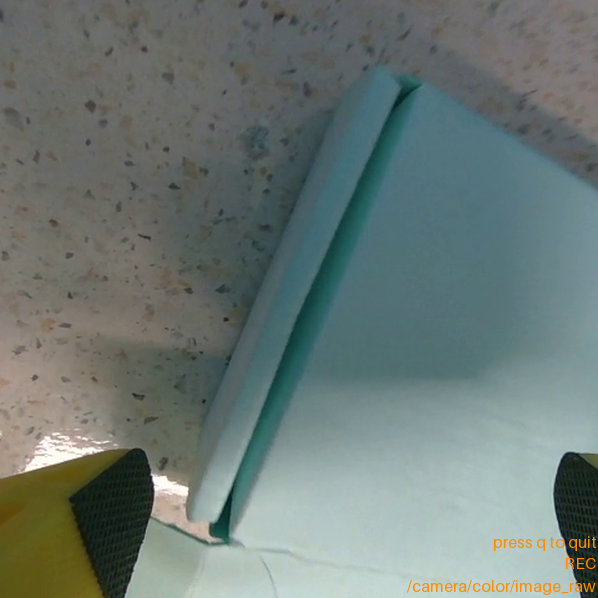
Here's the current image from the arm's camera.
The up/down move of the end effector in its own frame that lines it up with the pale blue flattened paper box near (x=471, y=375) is 3 mm up.
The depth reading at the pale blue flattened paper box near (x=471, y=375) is 117 mm.
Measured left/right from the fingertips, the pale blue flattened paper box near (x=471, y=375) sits 28 mm to the right.
